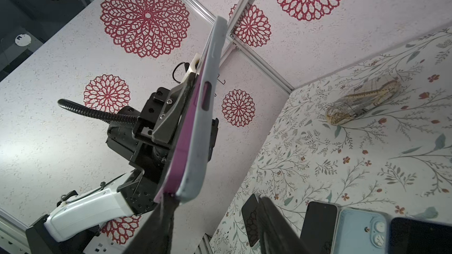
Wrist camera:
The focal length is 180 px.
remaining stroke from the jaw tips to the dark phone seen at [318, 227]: 14.0 cm
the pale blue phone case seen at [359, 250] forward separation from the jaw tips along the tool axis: 8.3 cm
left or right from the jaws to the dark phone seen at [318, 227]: Right
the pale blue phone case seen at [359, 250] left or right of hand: Right
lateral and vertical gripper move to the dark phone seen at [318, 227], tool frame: 19.8 cm right, then 25.8 cm down
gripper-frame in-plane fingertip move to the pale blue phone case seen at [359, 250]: 21.9 cm right, then 21.7 cm down
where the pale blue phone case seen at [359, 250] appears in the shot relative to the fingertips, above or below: Below
